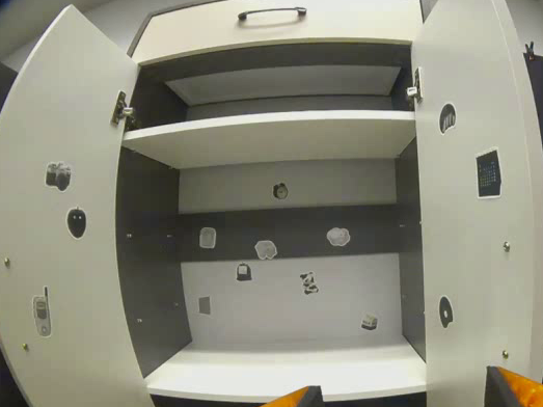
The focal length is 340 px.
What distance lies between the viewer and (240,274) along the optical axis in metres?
0.727

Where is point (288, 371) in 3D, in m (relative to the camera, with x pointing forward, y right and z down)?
(0.527, 0.009, 0.333)

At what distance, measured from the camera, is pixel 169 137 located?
522 millimetres

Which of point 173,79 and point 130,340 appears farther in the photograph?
point 173,79

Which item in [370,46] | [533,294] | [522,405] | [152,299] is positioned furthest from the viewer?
[152,299]

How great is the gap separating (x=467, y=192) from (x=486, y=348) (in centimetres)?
16.7

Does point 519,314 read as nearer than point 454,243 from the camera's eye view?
Yes

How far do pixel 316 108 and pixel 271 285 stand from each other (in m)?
0.454

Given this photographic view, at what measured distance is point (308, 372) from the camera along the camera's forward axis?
512mm

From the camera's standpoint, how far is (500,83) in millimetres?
197

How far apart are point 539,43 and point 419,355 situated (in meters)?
1.871

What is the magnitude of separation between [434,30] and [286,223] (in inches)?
20.53

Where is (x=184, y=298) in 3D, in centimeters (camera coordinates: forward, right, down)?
(72.8, -21.4, 23.3)

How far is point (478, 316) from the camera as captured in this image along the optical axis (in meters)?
0.240

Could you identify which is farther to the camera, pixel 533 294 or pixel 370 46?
pixel 370 46

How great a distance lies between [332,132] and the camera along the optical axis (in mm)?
502

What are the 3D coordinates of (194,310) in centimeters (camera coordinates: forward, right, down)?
(72.7, -19.3, 26.6)

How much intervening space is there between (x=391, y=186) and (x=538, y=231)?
0.552 meters

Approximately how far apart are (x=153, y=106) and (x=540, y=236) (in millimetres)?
657

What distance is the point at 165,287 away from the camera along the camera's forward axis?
2.156ft

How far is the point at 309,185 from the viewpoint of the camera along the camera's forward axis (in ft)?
2.399

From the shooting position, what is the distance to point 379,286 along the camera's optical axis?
2.231 ft

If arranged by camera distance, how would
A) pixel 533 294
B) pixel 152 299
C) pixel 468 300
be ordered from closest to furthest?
pixel 533 294
pixel 468 300
pixel 152 299
